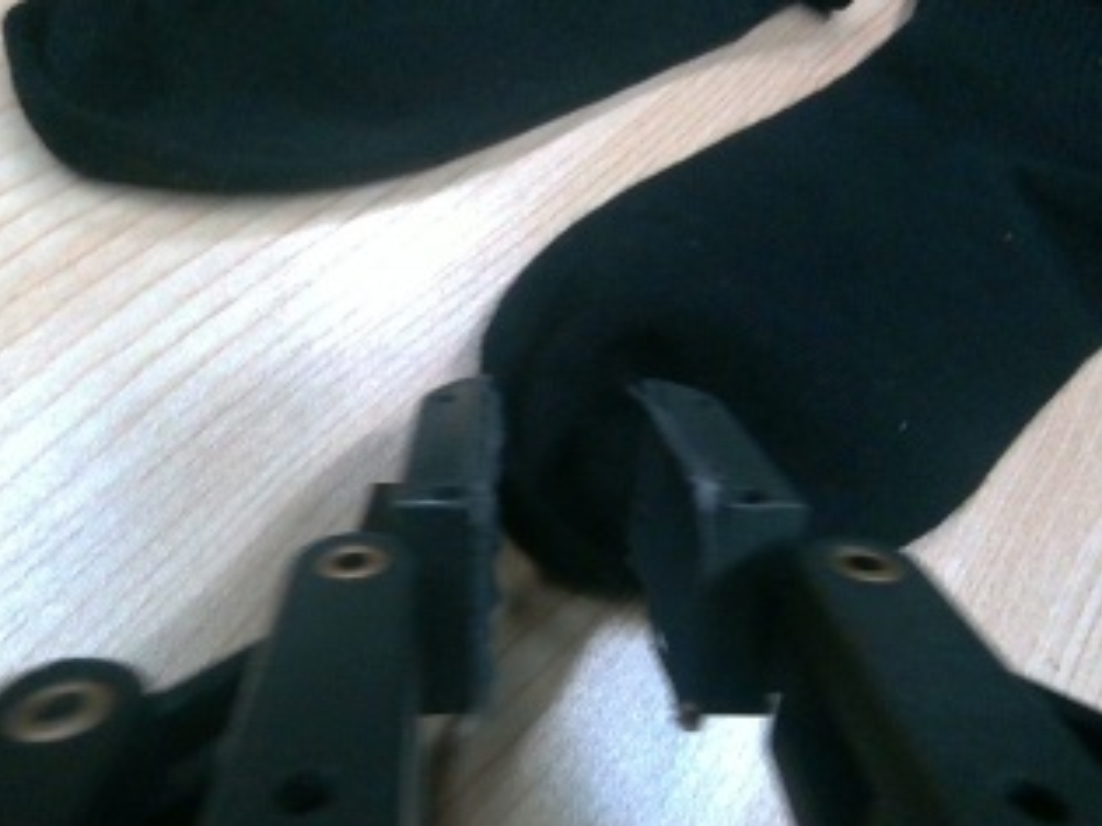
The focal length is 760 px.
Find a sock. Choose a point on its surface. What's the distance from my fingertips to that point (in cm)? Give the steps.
Where the fingertips would meet: pixel (558, 471), depth: about 11.4 cm
Sock: pixel (872, 271), depth: about 14.7 cm
Ahead = object depth - fingertip depth = 14.7 - 11.4 = 3.3 cm
Right of the fingertips: about 6.4 cm
Down from the fingertips: about -3.7 cm
Total distance = sqrt(ahead^2 + right^2 + down^2) = sqrt(3.3^2 + 6.4^2 + (-3.7)^2) = 8.1 cm
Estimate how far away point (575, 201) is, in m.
0.143
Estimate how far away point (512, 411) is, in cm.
9.9
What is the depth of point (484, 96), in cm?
14.7
